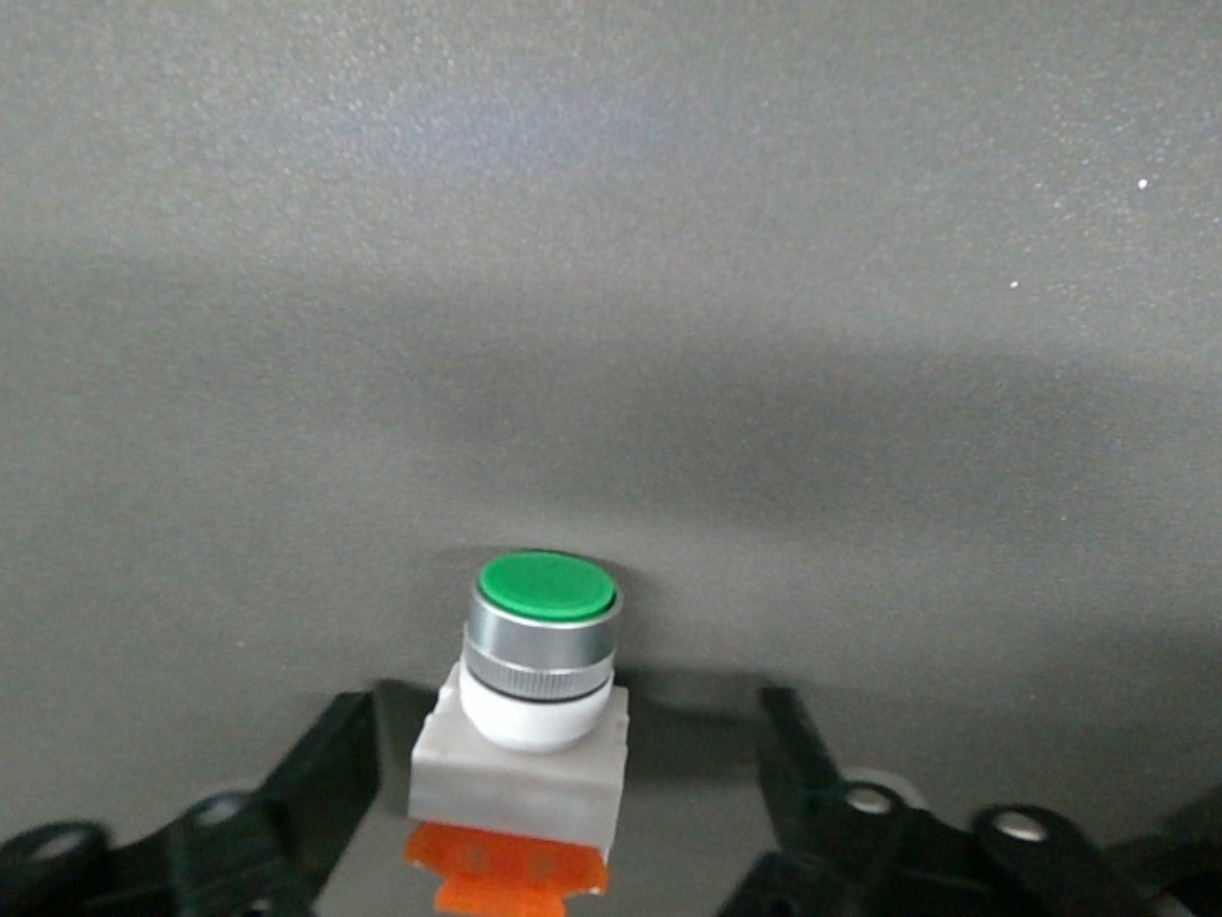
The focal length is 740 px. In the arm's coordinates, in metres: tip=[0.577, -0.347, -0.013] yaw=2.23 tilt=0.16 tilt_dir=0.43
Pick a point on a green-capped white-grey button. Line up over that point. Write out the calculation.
Green-capped white-grey button: at (541, 660)
Going straight down, the gripper lands at: (570, 746)
Error right in the image: about -0.001 m
Error up in the image: about 0.038 m
Image right, in the arm's axes = (cos(yaw), sin(yaw)) = (cos(2.23), sin(2.23)) = (-0.612, 0.790)
Image up, in the arm's axes = (-sin(yaw), cos(yaw)) = (-0.790, -0.612)
Move = error right * image right + error up * image up = -0.001 * (-0.612, 0.790) + 0.038 * (-0.790, -0.612) = (-0.029, -0.024) m
Goal = tip + move = (0.577, -0.347) + (-0.029, -0.024) = (0.548, -0.371) m
Length of the move = sqrt((-0.029)^2 + (-0.024)^2) = 0.038 m
Lined up already (within 0.02 m)? 0.038 >= 0.02, so no
